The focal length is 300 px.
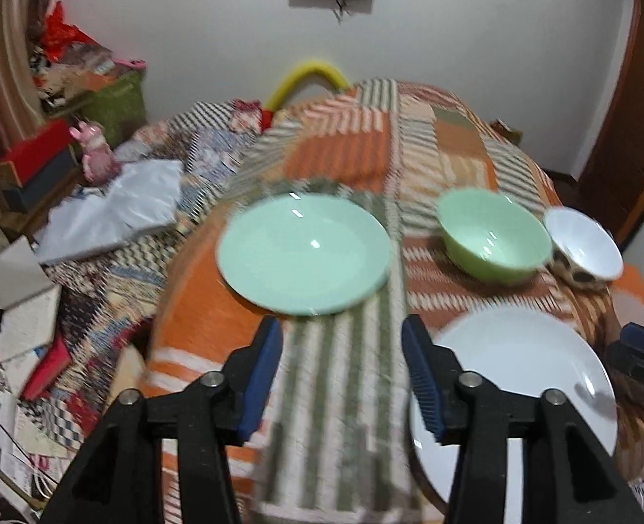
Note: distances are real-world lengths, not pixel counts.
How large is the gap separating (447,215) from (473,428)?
0.983 ft

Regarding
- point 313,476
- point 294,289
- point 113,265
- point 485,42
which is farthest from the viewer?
point 485,42

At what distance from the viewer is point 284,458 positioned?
17.4cm

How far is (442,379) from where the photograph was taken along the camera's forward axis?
7.5cm

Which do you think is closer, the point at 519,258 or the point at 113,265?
the point at 519,258

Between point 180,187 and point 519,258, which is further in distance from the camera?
point 180,187

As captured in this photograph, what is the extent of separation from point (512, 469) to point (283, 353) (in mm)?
206

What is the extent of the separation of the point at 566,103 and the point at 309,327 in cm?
231.6

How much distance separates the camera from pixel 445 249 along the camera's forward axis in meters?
0.324

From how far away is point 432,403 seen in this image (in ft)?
0.236

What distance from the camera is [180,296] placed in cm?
27.2

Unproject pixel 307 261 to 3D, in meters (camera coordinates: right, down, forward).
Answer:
(-0.015, -0.001, 0.313)

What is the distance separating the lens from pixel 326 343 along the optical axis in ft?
0.796

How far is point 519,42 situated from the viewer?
1.086 m

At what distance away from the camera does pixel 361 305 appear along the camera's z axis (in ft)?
0.890

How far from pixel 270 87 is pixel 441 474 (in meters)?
1.678

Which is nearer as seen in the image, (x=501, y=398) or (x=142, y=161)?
(x=501, y=398)

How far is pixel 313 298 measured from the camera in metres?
0.274

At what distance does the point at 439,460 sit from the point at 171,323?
24.4 centimetres

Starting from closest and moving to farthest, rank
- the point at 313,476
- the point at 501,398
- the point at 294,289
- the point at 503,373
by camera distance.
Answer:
1. the point at 501,398
2. the point at 313,476
3. the point at 503,373
4. the point at 294,289

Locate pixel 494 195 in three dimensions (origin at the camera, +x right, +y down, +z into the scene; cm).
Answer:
(22.4, -8.5, 33.4)

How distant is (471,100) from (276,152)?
1500 millimetres

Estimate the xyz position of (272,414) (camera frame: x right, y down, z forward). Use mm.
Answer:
(-38, 113, 199)
